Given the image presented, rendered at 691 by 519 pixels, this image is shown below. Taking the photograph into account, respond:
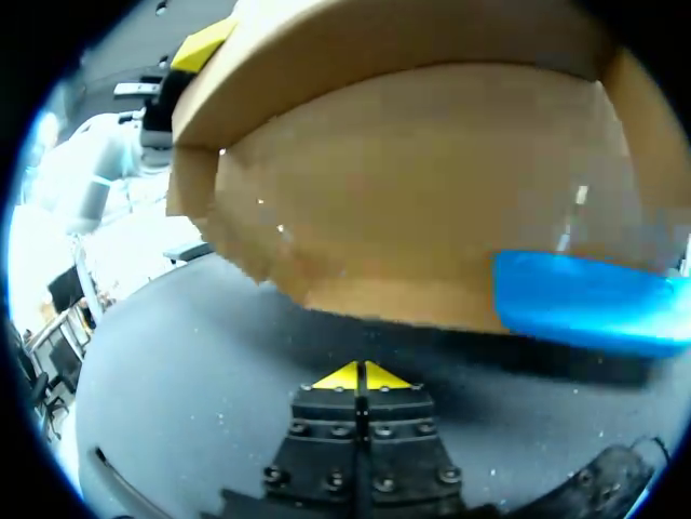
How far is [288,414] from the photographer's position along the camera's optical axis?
0.307 feet

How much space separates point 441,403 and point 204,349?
0.17 meters

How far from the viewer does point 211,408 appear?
9.2 cm

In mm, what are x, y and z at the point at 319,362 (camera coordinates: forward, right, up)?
(130, -26, -52)

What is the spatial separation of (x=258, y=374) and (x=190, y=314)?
16.4 centimetres

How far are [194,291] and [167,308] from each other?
5.9 centimetres

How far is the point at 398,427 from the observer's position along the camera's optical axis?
6.2 centimetres

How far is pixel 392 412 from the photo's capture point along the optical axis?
0.215 feet

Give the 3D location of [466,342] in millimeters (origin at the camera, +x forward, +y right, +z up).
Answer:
(128, 67, -41)

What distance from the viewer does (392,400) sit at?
7.0 centimetres

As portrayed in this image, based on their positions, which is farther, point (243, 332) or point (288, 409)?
point (243, 332)

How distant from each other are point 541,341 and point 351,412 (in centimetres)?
12.8

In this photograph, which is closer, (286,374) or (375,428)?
(375,428)

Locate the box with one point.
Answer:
(432, 183)

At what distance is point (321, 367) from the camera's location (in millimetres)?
126

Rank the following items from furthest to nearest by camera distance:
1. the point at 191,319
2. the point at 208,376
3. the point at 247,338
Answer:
1. the point at 191,319
2. the point at 247,338
3. the point at 208,376

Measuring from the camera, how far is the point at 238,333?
0.549 feet

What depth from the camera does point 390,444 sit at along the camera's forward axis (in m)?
0.05
